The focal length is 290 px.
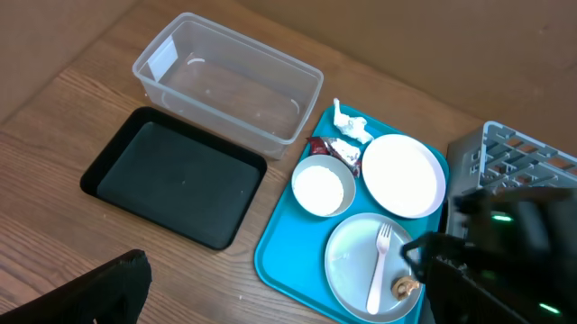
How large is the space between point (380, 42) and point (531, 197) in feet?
1.730

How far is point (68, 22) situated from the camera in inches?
22.08

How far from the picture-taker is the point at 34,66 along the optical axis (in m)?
0.538

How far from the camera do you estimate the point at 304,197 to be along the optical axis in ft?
1.819

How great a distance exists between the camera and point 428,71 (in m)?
0.693

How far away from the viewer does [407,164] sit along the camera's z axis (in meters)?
0.633

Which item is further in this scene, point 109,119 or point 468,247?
point 109,119

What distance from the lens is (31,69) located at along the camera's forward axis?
535 millimetres

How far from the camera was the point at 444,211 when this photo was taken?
0.596 meters

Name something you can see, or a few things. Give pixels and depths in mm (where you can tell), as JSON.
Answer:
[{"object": "black tray", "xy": [171, 180], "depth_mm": 535}, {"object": "clear tub", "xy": [270, 62]}]

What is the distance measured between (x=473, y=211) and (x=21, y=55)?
0.750 metres

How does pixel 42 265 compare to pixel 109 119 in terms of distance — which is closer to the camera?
pixel 42 265

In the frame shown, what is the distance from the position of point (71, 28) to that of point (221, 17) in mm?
318

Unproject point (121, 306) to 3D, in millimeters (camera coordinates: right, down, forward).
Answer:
(-47, 41, 82)

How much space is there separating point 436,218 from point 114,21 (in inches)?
32.41

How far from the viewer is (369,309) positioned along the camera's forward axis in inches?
19.62

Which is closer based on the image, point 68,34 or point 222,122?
point 222,122

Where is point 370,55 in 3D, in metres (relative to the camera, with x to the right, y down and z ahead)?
(0.200, -0.267, 0.725)
